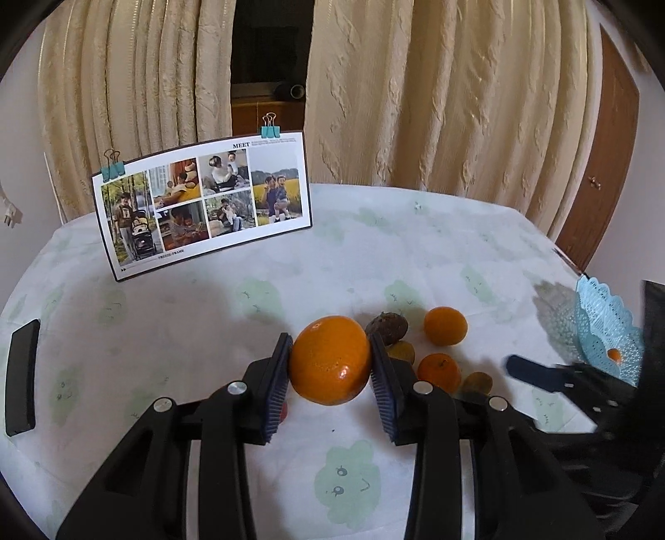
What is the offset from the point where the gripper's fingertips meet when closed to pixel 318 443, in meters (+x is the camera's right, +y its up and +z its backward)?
(-0.008, -0.086, -0.023)

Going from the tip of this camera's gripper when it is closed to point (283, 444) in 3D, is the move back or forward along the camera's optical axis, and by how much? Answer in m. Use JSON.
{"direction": "forward", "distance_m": 0.020}

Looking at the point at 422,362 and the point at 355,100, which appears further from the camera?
the point at 355,100

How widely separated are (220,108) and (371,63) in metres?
0.369

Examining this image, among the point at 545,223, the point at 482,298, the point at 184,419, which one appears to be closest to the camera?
the point at 184,419

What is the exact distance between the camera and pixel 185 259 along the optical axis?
292 mm

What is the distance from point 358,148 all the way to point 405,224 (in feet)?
1.024

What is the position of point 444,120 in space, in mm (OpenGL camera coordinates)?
(346, 462, -610)

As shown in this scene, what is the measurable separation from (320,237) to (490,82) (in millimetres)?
659

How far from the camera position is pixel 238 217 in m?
0.312

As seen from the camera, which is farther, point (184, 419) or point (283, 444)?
point (283, 444)

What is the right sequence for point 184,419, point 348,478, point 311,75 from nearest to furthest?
1. point 184,419
2. point 348,478
3. point 311,75

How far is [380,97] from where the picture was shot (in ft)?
1.597

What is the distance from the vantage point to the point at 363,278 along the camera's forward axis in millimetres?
295

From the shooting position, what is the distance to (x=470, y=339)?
234 mm

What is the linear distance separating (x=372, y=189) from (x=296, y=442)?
416 mm

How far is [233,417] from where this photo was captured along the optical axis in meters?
0.062

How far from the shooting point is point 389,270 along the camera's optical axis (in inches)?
12.24

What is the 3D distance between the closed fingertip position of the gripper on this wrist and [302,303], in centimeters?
13.2

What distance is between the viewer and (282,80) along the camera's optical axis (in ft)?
2.078

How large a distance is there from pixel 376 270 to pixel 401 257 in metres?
0.049

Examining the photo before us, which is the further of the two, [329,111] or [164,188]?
[329,111]

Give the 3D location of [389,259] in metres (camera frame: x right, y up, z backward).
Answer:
(0.078, 0.019, -0.328)

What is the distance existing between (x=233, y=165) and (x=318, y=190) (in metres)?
0.175

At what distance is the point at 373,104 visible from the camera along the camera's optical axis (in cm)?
50.7

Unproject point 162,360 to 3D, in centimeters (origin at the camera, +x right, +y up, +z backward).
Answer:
(-15.2, -7.8, -18.6)

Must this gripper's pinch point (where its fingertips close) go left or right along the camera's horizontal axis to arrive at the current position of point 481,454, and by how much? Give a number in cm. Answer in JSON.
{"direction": "right", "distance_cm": 4.4}
